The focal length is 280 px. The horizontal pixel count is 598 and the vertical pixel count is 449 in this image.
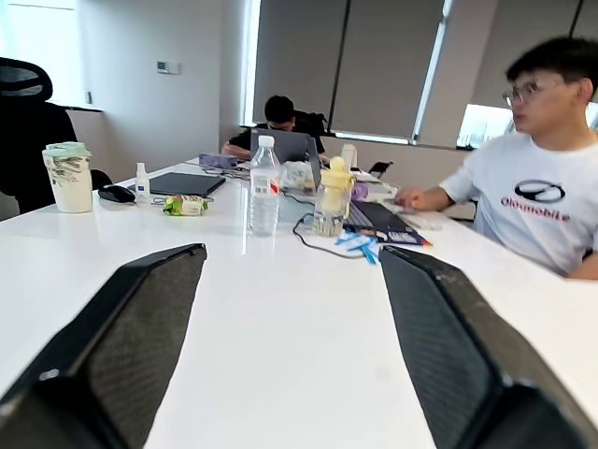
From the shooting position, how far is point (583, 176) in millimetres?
742

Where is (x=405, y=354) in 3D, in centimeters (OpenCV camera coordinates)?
(3.0, 3.3, 8.0)

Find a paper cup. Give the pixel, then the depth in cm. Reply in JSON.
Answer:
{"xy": [70, 179], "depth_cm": 64.8}

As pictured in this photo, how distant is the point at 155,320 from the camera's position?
69mm

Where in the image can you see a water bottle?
[263, 187]

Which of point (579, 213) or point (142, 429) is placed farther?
point (579, 213)

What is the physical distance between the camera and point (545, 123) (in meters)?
0.766

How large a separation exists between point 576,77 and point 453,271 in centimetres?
100.9

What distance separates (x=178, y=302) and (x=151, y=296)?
0.049ft

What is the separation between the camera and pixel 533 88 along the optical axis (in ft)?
2.461

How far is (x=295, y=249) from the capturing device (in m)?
0.632

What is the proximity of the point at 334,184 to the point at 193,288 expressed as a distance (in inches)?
24.19

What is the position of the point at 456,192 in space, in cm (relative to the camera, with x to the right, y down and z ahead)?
(58.8, -17.8, 107.1)

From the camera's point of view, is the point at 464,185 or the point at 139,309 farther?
the point at 464,185

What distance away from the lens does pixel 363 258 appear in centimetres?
62.0

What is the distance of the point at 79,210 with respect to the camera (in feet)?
2.274

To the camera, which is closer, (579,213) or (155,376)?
(155,376)

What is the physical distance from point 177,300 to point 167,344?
0.039 ft

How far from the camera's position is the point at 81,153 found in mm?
642
